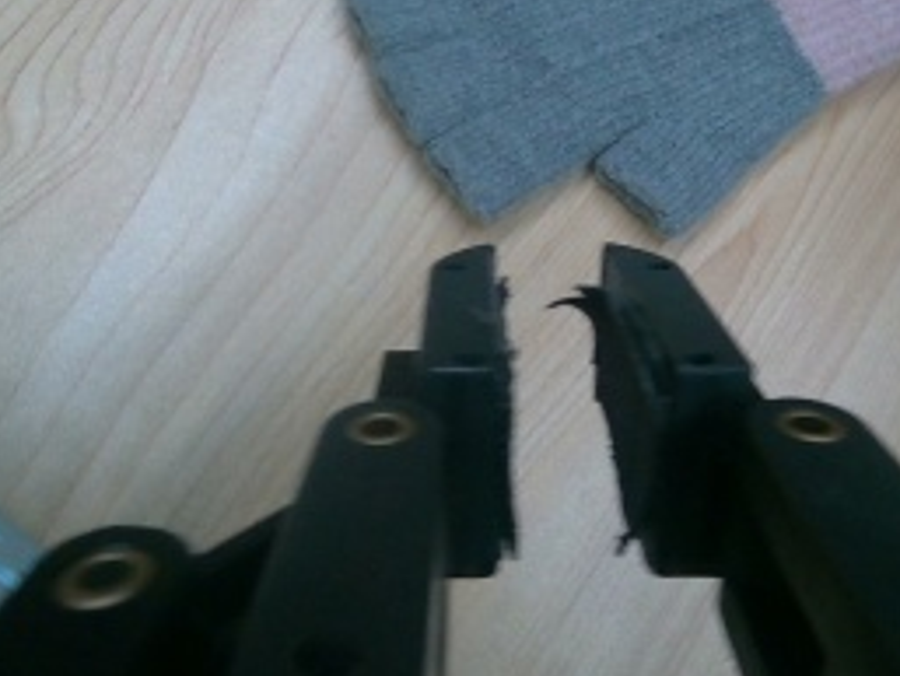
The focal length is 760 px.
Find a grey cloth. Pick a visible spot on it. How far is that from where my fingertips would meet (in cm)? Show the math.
Where the fingertips would meet: at (565, 339), depth: about 11.2 cm
Grey cloth: at (576, 36), depth: about 19.7 cm
Ahead = object depth - fingertip depth = 19.7 - 11.2 = 8.5 cm
Right of the fingertips: about 1.0 cm
Down from the fingertips: about -7.7 cm
Total distance = sqrt(ahead^2 + right^2 + down^2) = sqrt(8.5^2 + 1.0^2 + (-7.7)^2) = 11.5 cm
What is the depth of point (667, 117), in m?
0.197
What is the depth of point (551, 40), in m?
0.196
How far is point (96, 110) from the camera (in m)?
0.178
